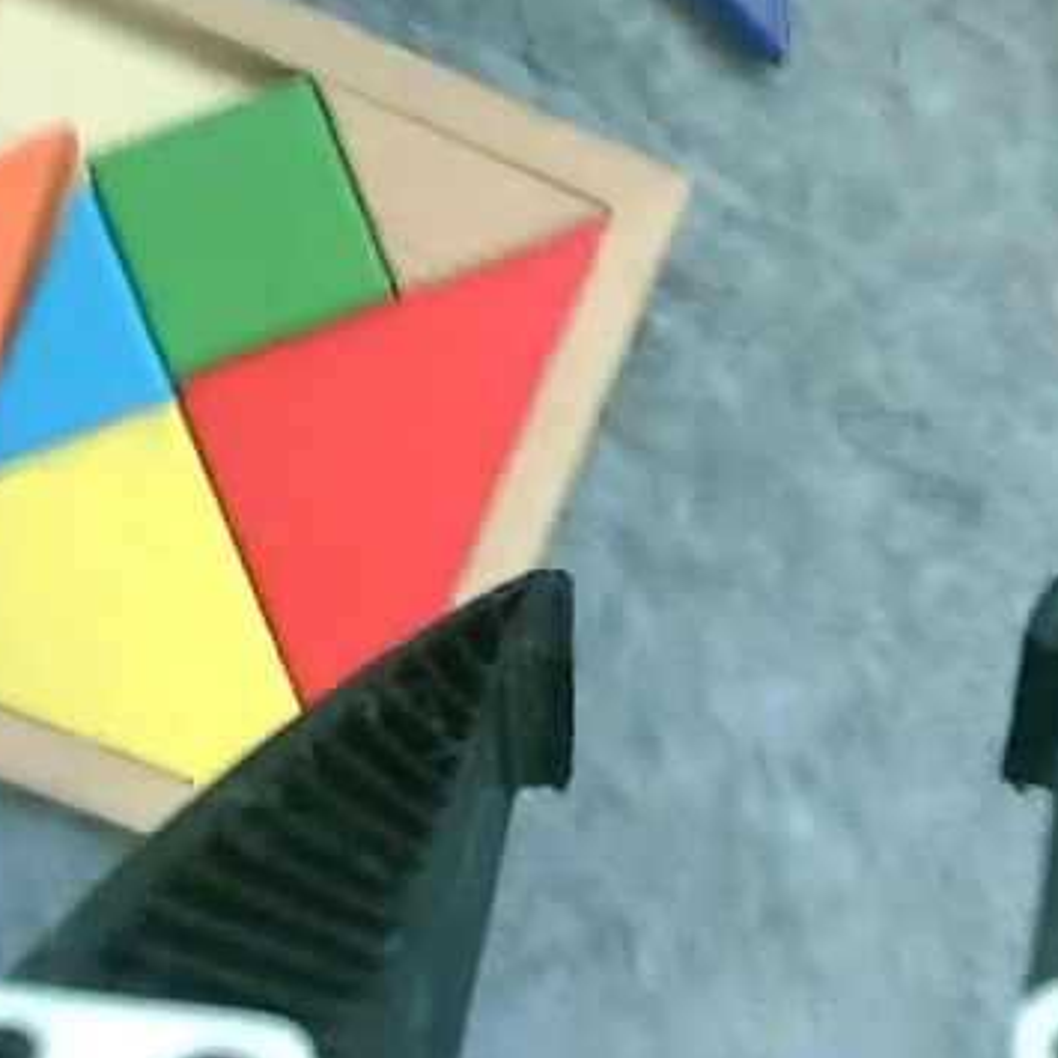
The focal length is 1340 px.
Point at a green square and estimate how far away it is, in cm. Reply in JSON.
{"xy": [239, 222], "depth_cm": 19.9}
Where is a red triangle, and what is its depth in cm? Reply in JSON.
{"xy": [400, 427], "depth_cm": 20.0}
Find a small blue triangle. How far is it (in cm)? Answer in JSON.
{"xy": [73, 341], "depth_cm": 19.6}
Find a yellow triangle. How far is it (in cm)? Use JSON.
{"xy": [31, 579], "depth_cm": 19.4}
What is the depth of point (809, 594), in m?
0.213
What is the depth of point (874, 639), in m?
0.213
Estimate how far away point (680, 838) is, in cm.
20.8
